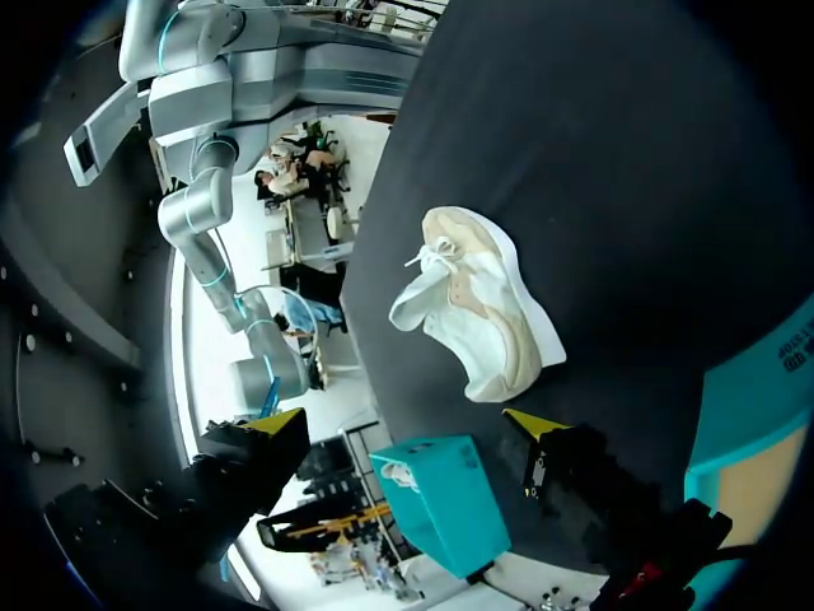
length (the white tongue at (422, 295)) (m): 0.08
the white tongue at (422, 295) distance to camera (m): 0.28
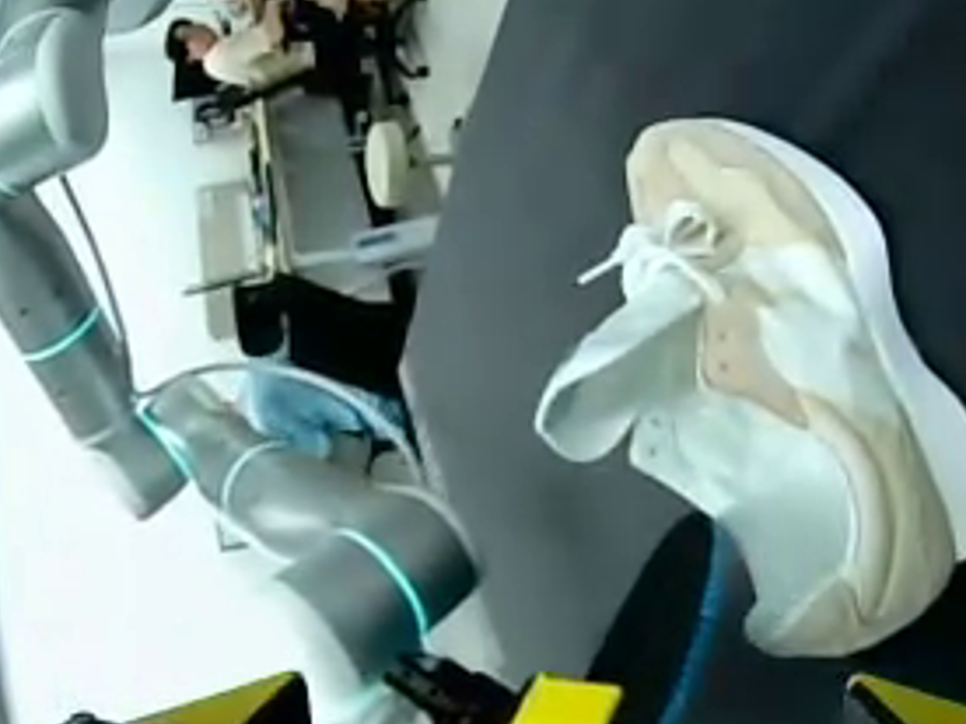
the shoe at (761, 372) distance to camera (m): 0.28
